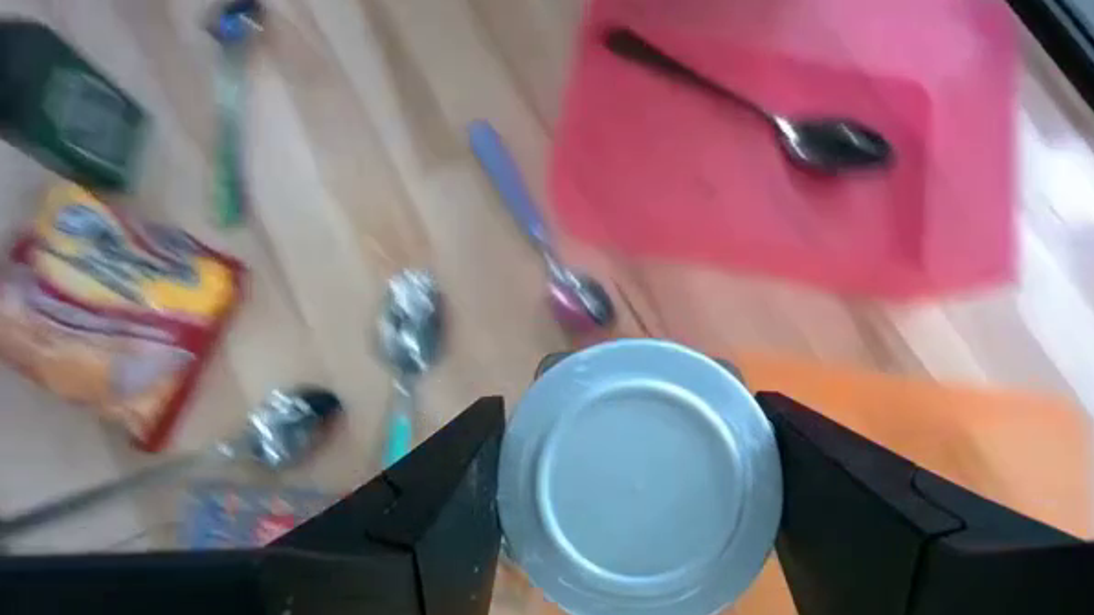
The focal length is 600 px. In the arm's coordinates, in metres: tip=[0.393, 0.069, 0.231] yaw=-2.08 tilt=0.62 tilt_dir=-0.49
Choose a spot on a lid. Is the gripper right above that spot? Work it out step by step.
Lid: pixel (643, 476)
Going straight down, the gripper lands at: (643, 428)
Offset right in the picture ≈ -0.002 m
Offset up in the picture ≈ -0.008 m
Picture right, in the arm's axes = (cos(yaw), sin(yaw)) = (cos(-2.08), sin(-2.08)) = (-0.487, -0.873)
Picture up, in the arm's axes = (-sin(yaw), cos(yaw)) = (0.873, -0.487)
Move = offset right · picture right + offset up · picture up = -0.002 · (-0.487, -0.873) + (-0.008) · (0.873, -0.487) = (-0.006, 0.006) m
Goal = tip + move = (0.393, 0.069) + (-0.006, 0.006) = (0.387, 0.075) m
Length of the move = √((-0.006)² + 0.006²) = 0.008 m
Lined up (within 0.02 m)? 0.008 < 0.02, so yes
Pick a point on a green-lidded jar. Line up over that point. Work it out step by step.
Green-lidded jar: pixel (70, 118)
Going straight down, the gripper lands at: (643, 428)
Offset right in the picture ≈ -0.293 m
Offset up in the picture ≈ 0.181 m
Picture right, in the arm's axes = (cos(yaw), sin(yaw)) = (cos(-2.08), sin(-2.08)) = (-0.487, -0.873)
Picture up, in the arm's axes = (-sin(yaw), cos(yaw)) = (0.873, -0.487)
Move = offset right · picture right + offset up · picture up = -0.293 · (-0.487, -0.873) + 0.181 · (0.873, -0.487) = (0.301, 0.168) m
Goal = tip + move = (0.393, 0.069) + (0.301, 0.168) = (0.694, 0.237) m
Length of the move = √(0.301² + 0.168²) = 0.345 m
Lined up before moving (within 0.02 m)? 0.345 ≥ 0.02, so no
